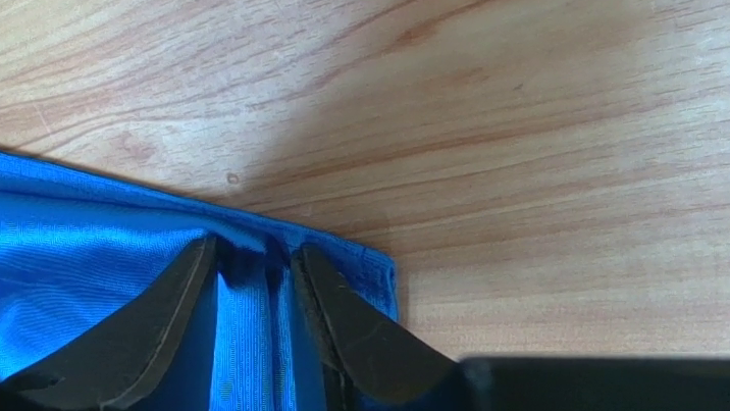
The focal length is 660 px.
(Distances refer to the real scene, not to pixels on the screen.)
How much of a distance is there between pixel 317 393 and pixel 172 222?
0.081m

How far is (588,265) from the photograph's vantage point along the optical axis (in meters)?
0.135

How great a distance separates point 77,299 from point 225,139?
0.238ft

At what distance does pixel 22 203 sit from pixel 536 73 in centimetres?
13.0

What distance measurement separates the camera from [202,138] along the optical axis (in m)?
0.142

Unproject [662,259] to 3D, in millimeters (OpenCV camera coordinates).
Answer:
(53, 10, 130)

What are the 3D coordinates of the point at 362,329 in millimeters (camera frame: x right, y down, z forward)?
(-1, 17, 94)

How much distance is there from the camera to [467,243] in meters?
0.139

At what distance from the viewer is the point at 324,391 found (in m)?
0.075

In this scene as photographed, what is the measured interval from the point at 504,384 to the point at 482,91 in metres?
0.091

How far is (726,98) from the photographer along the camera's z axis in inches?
4.40

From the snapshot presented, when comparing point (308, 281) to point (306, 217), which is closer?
point (308, 281)

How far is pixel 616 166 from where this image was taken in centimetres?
12.2

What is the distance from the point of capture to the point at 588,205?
0.419 feet

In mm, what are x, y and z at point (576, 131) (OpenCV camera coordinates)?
(36, -13, 120)

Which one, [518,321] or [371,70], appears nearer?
[371,70]

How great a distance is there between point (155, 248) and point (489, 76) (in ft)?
0.289

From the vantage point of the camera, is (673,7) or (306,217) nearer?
(673,7)

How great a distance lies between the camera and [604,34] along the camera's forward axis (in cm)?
11.0

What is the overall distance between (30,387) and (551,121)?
93 mm

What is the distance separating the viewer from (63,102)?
146mm
